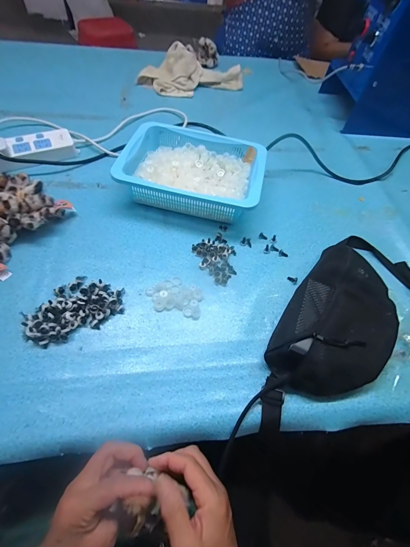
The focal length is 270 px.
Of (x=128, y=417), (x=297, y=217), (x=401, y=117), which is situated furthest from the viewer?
(x=401, y=117)

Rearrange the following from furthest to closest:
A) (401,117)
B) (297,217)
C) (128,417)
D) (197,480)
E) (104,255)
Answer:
1. (401,117)
2. (297,217)
3. (104,255)
4. (128,417)
5. (197,480)

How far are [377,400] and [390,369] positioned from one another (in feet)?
0.187

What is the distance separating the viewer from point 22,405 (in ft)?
1.136

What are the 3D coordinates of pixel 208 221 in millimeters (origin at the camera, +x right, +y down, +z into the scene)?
(8, -105, 546)

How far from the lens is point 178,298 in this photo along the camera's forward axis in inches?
17.61

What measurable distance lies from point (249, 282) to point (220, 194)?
0.604 ft

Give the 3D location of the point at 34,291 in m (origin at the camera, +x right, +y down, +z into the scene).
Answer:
(-0.275, 0.029, 0.434)

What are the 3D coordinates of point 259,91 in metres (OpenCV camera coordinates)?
(0.175, -0.582, 0.864)

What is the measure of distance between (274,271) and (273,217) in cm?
13.3

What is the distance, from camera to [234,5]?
92.2cm

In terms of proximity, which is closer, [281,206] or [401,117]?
[281,206]

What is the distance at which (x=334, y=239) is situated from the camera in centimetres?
54.9

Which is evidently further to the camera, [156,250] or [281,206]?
[281,206]

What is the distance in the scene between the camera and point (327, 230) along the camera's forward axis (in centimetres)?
56.3

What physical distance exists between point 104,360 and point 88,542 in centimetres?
19.0

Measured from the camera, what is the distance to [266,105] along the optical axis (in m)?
0.833

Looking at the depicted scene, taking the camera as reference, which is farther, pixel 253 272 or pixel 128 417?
pixel 253 272

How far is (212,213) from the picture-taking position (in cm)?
53.3

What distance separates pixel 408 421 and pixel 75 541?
43.1cm

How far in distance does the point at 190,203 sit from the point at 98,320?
0.273 meters

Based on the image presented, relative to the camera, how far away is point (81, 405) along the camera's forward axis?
354 mm

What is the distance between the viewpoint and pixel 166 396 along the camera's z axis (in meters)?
0.370
